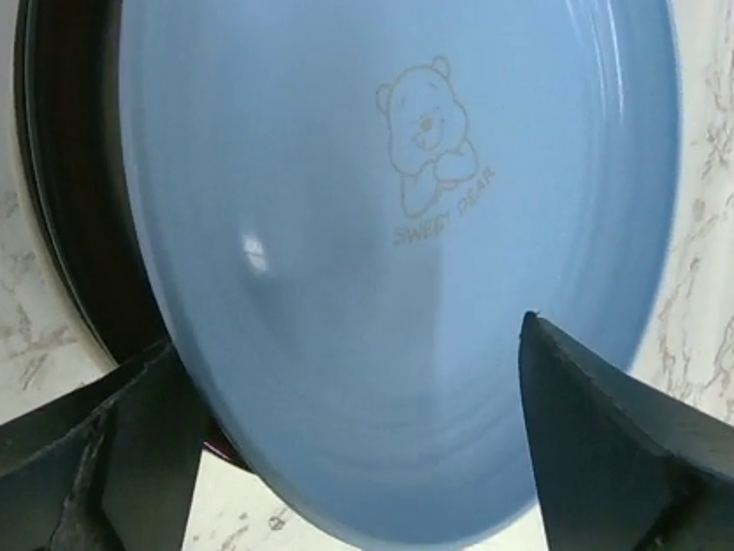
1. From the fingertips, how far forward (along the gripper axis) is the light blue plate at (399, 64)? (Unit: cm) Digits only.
6.3
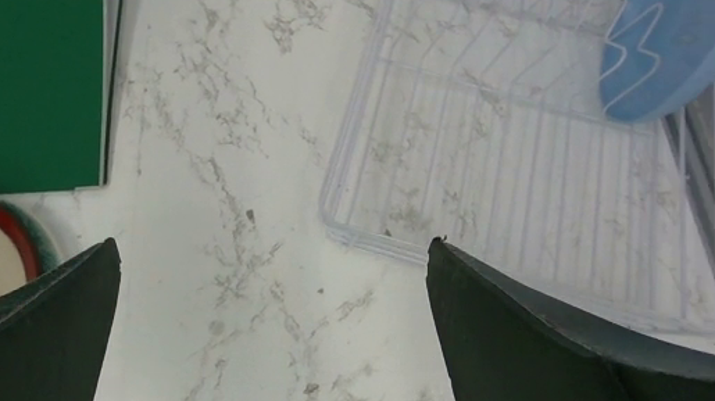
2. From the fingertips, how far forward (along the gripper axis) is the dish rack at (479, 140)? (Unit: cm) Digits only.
29.0
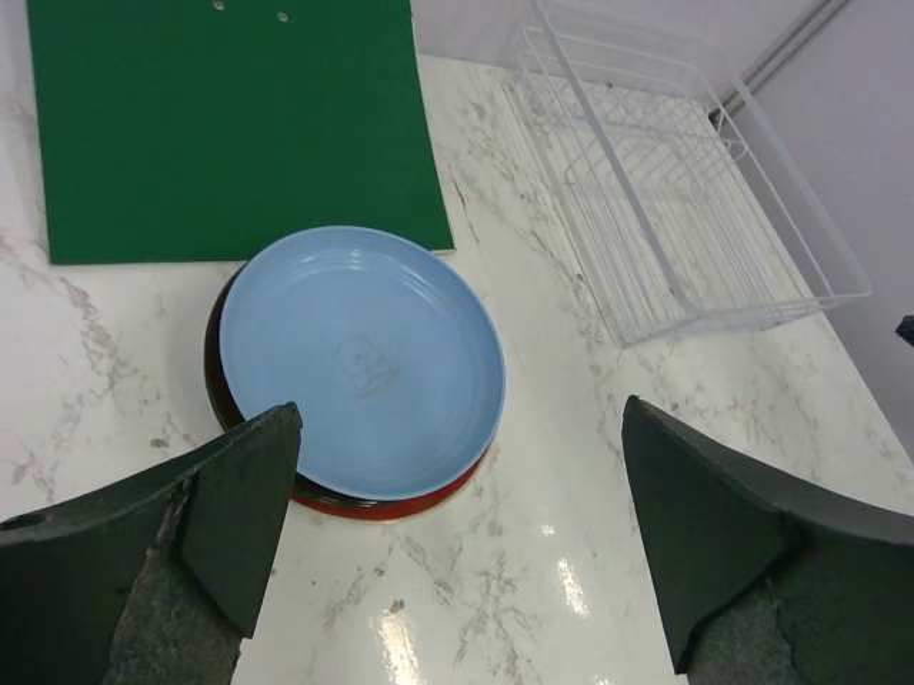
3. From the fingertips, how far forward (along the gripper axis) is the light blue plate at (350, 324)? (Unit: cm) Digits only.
18.4
